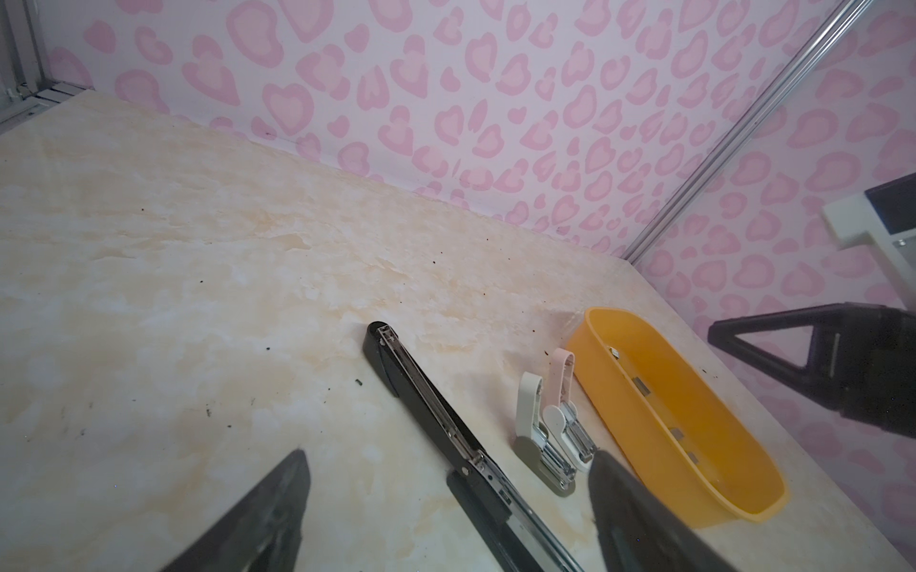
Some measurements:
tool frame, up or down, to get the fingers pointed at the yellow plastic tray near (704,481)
down
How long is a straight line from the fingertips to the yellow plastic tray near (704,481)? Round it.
33cm
